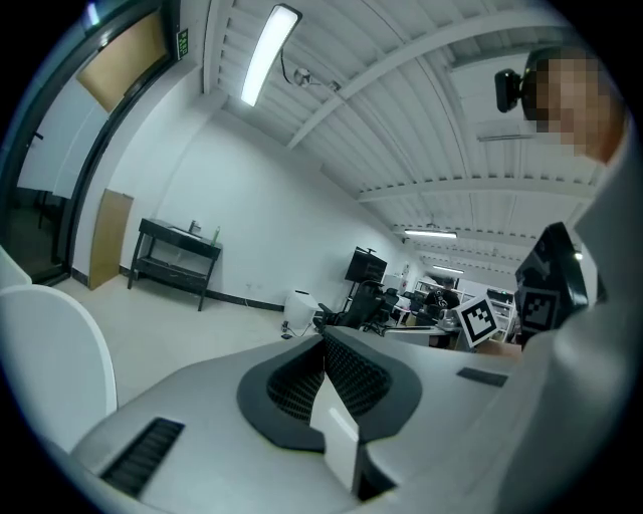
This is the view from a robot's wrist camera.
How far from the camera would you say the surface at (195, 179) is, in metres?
1.662
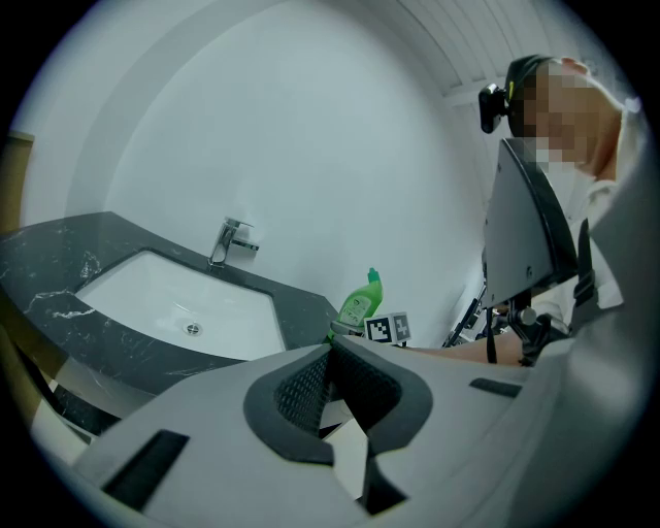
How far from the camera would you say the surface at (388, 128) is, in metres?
0.688
